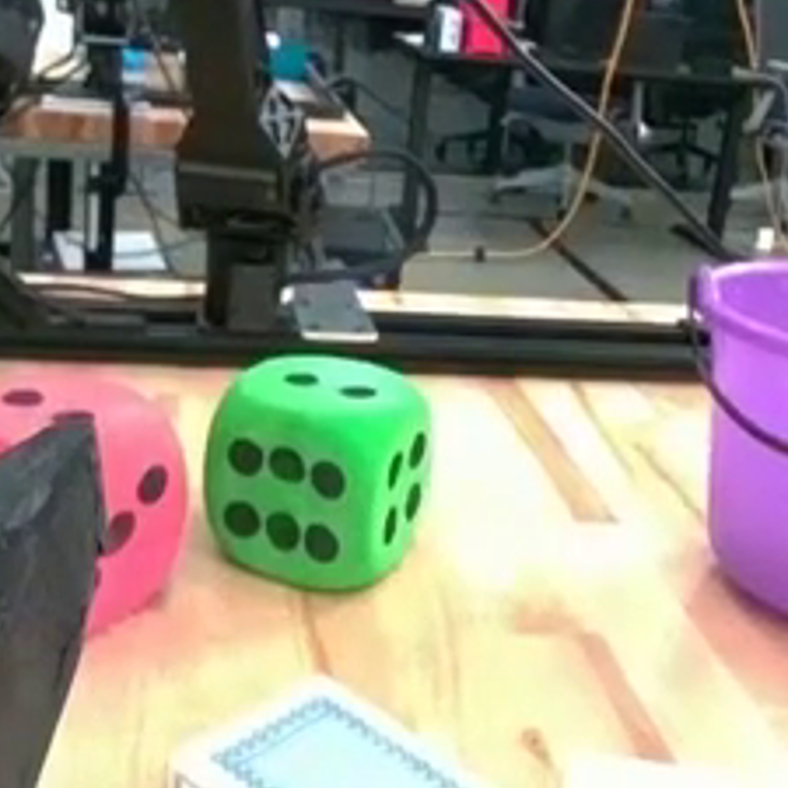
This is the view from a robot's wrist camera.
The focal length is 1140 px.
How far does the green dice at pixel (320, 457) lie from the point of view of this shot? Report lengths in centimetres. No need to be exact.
About 46cm
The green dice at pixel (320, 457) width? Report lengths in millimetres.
About 98mm
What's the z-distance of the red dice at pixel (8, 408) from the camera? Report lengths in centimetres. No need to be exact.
About 44cm
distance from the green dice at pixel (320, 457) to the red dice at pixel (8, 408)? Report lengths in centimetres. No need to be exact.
About 12cm
